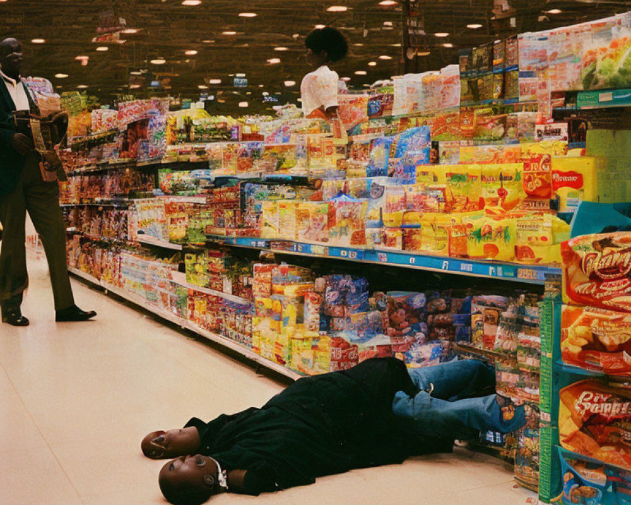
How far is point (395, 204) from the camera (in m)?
3.781
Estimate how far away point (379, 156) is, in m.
4.277
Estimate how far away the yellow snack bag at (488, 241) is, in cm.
313.7
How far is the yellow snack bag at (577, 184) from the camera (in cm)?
275.4
